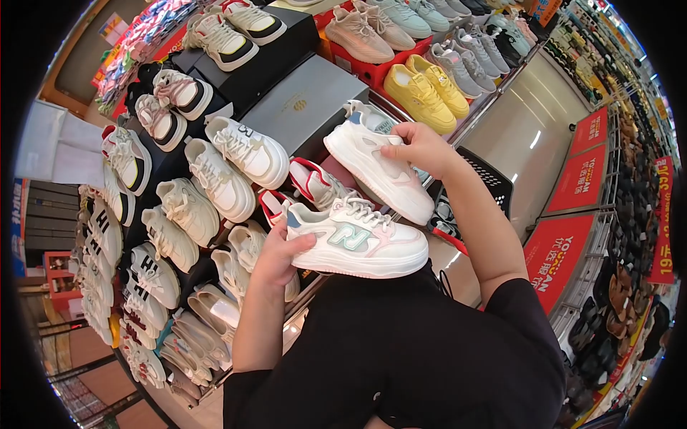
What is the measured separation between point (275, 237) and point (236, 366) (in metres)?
0.27

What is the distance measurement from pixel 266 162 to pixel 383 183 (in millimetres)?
246

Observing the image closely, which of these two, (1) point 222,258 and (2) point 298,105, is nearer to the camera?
(2) point 298,105

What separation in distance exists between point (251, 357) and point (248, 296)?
11.8cm

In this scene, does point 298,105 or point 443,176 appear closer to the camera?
point 443,176

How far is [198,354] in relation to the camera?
54.0 cm

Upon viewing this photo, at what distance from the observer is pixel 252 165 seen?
0.42 metres

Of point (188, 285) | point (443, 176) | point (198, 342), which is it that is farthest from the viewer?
point (198, 342)

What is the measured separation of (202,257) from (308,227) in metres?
0.41

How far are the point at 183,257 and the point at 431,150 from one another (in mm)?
574

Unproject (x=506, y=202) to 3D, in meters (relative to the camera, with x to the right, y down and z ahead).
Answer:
(0.794, -0.107, 0.902)

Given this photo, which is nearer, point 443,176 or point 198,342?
point 443,176

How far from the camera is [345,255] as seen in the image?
0.32m

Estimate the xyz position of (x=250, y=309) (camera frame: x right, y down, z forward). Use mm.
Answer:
(-165, 143, 322)

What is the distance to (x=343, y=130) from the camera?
1.120ft

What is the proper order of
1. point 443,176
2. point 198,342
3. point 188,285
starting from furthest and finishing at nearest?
point 198,342
point 188,285
point 443,176

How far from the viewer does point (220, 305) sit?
1.714 feet

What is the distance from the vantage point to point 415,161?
1.058ft

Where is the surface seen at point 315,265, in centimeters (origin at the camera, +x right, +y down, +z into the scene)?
(-5.3, 6.4, 33.3)

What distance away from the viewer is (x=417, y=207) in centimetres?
36.7

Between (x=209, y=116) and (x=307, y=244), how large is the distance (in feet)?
1.40

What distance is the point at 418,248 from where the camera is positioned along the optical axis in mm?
331

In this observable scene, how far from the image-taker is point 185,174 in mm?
493
